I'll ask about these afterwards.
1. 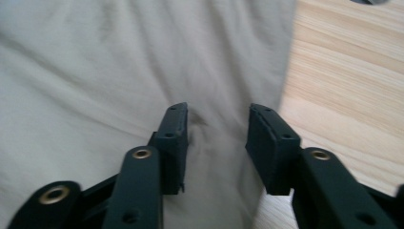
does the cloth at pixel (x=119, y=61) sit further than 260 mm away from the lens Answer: No
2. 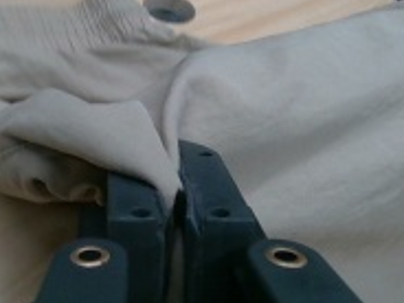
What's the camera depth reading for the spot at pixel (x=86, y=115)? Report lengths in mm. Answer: 114
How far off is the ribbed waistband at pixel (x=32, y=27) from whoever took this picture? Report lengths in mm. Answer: 290
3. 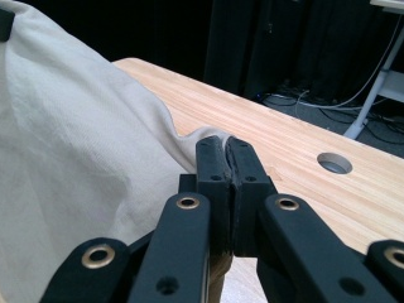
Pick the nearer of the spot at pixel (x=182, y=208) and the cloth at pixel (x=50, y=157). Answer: spot at pixel (x=182, y=208)
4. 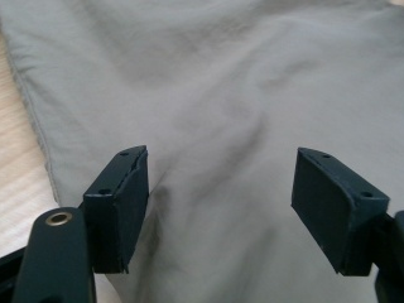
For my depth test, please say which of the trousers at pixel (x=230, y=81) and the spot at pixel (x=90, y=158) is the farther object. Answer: trousers at pixel (x=230, y=81)
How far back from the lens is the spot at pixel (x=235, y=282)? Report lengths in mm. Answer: 95
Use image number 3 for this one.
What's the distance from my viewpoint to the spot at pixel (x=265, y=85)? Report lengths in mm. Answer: 1887
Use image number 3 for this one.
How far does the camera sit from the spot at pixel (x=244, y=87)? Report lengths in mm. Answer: 1635
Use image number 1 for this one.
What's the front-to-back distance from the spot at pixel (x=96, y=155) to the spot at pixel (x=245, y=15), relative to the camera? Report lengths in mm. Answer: 51
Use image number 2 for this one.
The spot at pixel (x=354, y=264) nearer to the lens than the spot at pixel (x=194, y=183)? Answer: No
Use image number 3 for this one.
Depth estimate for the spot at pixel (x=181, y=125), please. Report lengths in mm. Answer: 460
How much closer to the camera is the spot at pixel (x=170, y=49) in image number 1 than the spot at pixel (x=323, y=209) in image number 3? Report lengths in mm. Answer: 188
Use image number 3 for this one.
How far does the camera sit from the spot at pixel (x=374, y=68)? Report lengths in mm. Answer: 1772
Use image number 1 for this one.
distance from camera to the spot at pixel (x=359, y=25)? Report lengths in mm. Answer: 164
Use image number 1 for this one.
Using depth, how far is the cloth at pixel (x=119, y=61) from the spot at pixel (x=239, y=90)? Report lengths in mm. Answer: 79
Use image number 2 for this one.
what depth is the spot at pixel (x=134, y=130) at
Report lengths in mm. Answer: 104
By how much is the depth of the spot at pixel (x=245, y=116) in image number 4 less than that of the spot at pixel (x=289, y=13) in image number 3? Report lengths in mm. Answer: 1470
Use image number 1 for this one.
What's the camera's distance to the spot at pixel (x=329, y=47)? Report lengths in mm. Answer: 152
